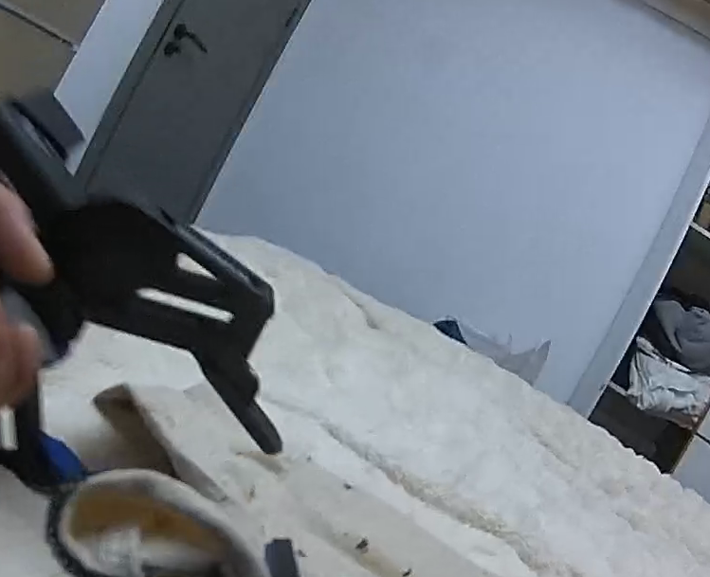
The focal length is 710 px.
1. Depth of point (224,219) from the viewer? [cm] No need to be exact. Number only.
279
2. Is point (667,165) nearer the camera than point (23,565) is? (Y/N)
N
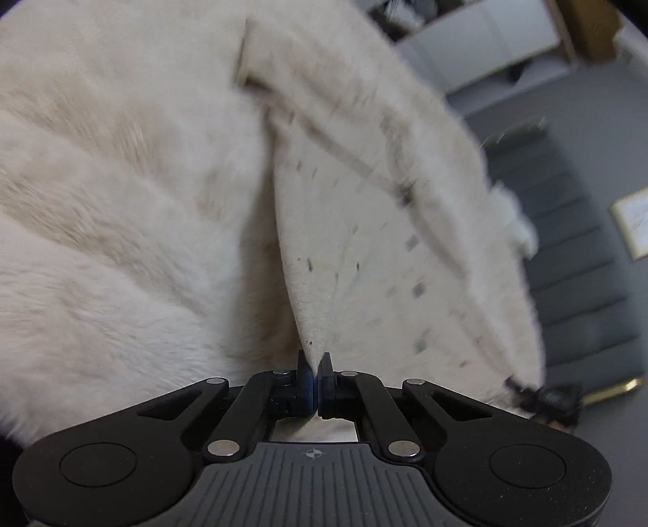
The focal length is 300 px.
3. Depth of point (428,45) from the viewer? [cm] No need to be exact. Number only.
154
4. Is point (436,511) nearer the camera than point (468,54) is? (Y/N)
Y
